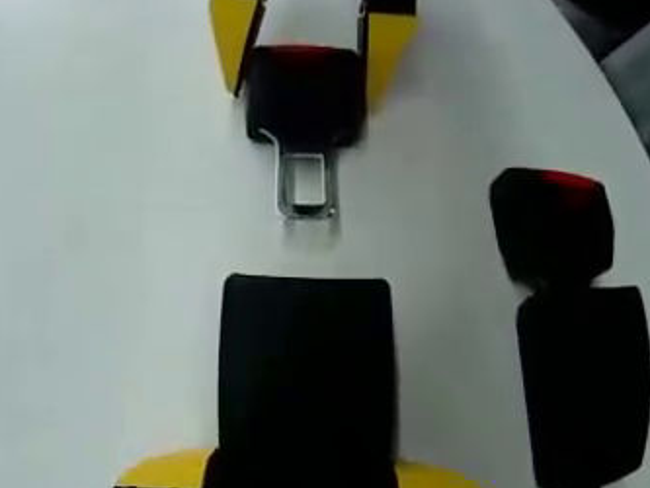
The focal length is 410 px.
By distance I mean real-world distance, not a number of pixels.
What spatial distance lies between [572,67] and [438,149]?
0.555 feet

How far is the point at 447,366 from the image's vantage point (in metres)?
0.149

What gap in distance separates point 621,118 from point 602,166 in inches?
2.83

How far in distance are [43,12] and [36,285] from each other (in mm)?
228

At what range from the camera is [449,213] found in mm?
178

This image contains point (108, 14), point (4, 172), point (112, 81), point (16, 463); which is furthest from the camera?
point (108, 14)

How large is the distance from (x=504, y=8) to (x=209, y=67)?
237 mm

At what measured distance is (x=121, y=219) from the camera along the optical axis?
0.158 meters

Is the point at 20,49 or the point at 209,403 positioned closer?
the point at 209,403

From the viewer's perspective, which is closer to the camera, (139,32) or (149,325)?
(149,325)

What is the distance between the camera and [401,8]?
0.524ft

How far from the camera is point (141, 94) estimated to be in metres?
0.188

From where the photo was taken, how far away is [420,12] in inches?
9.68

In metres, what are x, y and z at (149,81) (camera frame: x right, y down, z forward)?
(-0.092, -0.088, 0.192)

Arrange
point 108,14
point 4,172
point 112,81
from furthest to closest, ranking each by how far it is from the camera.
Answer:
point 108,14
point 112,81
point 4,172

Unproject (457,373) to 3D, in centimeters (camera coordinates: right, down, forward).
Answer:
(5.2, 5.0, 14.8)

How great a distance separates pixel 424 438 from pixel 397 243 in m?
0.078

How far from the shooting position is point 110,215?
158mm

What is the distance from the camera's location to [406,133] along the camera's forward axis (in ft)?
0.637

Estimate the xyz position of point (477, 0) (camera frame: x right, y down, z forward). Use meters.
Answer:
(0.122, -0.190, 0.268)

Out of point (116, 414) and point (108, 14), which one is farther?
point (108, 14)

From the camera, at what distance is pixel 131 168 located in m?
0.169

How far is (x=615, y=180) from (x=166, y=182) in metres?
0.251
